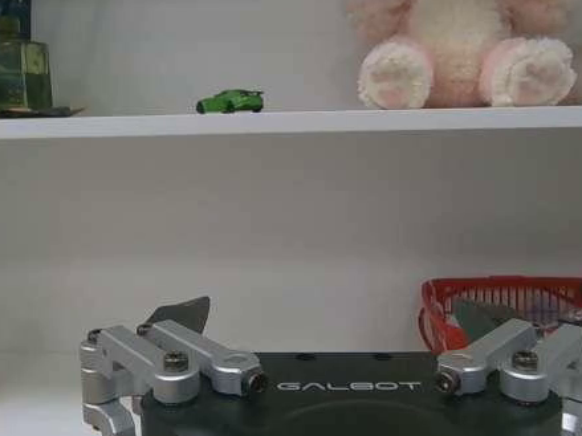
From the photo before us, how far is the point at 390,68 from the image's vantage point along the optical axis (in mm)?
473

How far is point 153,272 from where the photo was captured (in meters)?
0.76

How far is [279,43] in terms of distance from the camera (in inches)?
26.54

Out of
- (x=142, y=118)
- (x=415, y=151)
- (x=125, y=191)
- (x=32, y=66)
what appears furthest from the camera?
(x=125, y=191)

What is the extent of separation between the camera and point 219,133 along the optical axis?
469 millimetres

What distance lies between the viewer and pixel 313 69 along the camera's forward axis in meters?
0.68

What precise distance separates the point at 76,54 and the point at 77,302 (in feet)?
1.16

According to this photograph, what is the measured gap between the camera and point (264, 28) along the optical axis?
0.67 meters

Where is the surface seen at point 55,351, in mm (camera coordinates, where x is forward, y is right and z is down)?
(791, -349, 197)

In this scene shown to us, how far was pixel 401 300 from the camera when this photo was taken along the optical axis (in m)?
0.73

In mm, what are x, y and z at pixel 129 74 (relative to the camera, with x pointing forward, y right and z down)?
(701, -219, -194)

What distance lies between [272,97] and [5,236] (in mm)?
436

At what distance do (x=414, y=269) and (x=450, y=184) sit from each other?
0.13 meters

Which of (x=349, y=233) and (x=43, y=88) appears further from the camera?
(x=349, y=233)

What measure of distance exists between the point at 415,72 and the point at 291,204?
0.29 meters

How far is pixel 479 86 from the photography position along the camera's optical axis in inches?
20.13

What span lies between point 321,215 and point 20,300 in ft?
1.51

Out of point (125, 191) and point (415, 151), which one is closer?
point (415, 151)

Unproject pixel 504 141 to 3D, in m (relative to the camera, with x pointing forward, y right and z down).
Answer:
(0.674, 0.282, -0.102)

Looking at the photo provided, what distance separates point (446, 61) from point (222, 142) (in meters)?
0.32

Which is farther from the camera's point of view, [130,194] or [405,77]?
[130,194]

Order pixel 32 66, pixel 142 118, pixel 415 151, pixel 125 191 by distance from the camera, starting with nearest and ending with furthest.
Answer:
pixel 142 118, pixel 32 66, pixel 415 151, pixel 125 191

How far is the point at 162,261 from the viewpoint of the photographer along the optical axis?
2.461 feet
